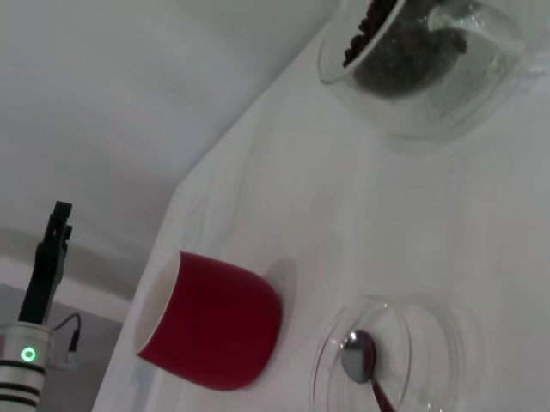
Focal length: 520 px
Question: What is the direct line distance between point (320, 62) and the beans near (369, 26), in centimeters? Tell me briefly.
Answer: Just about 3.5 centimetres.

Question: Check which of point (527, 273) and the beans near (369, 26) is farther from the camera. Answer in a sentence.
Answer: It's the beans near (369, 26).

Question: Has point (433, 306) got more than 40 centimetres of space between it and the camera?
Answer: No.

Question: From where this photo was taken, how far away is point (199, 209), in centimeters? Tell me briefly.
Answer: 77.5 centimetres from the camera.

Question: What distance separates point (281, 39) from the camera, in centimeters? Tell me briefly.
Answer: Somewhere near 64.5 centimetres.

Question: Distance of point (77, 132) from the lens, in centimeters? Tell me briefly.
Answer: 91.5 centimetres.

